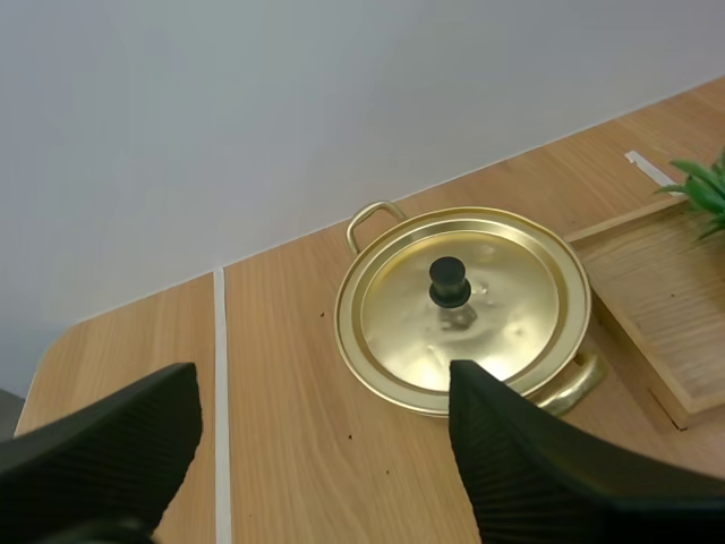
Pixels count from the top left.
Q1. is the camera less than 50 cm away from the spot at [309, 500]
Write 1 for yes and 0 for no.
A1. 1

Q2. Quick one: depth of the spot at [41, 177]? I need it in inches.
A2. 14.6 in

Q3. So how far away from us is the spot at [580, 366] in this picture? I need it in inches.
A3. 9.7 in

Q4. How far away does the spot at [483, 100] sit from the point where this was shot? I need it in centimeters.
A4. 42.4 cm

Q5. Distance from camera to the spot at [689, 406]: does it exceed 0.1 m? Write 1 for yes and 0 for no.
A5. 1

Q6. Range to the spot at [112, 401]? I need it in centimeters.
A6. 8.9 cm

